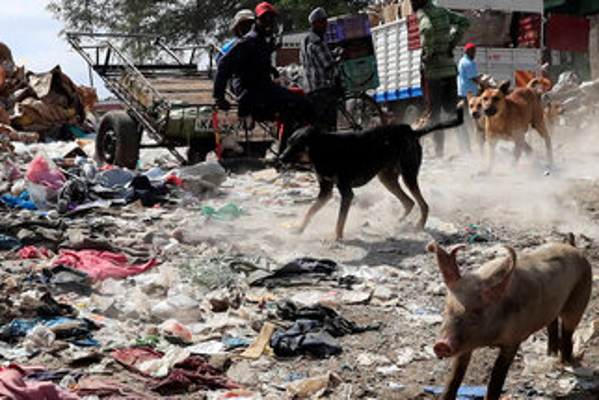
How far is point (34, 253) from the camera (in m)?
7.141
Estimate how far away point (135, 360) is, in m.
4.906
